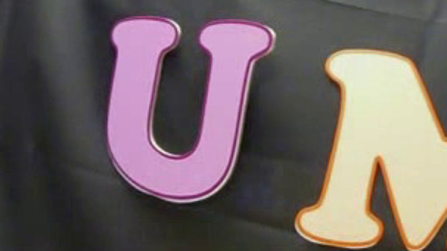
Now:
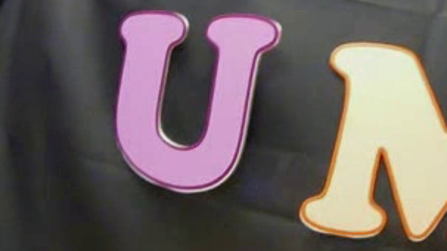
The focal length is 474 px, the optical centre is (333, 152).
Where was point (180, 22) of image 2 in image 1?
[172, 28]
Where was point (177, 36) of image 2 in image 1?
[169, 42]
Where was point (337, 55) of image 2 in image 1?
[332, 61]
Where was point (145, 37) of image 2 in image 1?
[136, 43]
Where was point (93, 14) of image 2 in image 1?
[84, 19]
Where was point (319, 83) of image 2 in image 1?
[314, 90]
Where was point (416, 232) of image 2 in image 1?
[414, 242]
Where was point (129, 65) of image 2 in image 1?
[120, 72]
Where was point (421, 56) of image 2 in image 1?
[417, 63]
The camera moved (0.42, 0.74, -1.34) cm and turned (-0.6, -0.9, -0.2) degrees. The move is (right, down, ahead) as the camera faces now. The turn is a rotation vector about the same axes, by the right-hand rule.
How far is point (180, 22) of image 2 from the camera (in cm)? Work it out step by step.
Match in image 1: (172, 28)
Lens distortion: too large to triangulate
Depth ≈ 73.0 cm
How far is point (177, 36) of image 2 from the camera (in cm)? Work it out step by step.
Match in image 1: (169, 42)
Lens distortion: too large to triangulate
Depth ≈ 72.6 cm
